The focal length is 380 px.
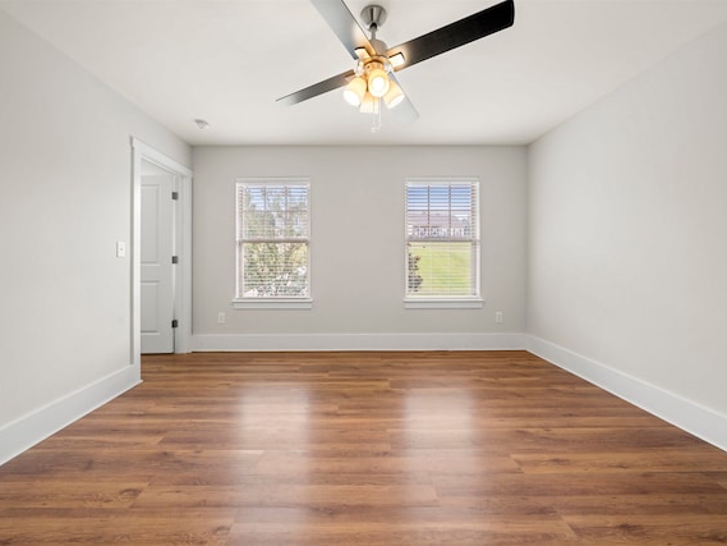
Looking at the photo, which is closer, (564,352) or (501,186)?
(564,352)

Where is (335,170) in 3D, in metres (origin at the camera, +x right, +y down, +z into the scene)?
(-0.35, -1.25, 4.59)

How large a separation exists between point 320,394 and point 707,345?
8.57 feet

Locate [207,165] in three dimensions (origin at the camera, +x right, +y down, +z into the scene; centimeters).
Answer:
(-189, -130, 455)

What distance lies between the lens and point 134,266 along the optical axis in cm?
327

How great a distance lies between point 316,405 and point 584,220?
2927mm

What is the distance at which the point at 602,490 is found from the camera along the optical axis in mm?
1736

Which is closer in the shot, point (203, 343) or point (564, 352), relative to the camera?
point (564, 352)

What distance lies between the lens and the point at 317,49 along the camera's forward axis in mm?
2466

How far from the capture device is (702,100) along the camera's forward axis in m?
2.33

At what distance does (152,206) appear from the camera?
4.34 m

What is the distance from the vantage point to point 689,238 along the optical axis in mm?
2428

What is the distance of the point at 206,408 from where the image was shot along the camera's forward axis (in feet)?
9.04

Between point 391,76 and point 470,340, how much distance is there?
339 centimetres

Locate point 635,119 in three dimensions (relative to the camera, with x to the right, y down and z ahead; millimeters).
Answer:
(2065, -1164, 2875)

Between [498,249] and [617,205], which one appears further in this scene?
[498,249]

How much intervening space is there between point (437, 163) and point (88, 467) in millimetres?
4265

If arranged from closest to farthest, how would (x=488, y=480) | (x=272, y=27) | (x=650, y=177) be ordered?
(x=488, y=480) < (x=272, y=27) < (x=650, y=177)

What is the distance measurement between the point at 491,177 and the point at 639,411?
9.59ft

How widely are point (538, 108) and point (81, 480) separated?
4233 millimetres

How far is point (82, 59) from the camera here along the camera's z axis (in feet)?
8.48

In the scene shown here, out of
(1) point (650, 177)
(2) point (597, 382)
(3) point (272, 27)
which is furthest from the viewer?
(2) point (597, 382)

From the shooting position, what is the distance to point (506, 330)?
4680 mm
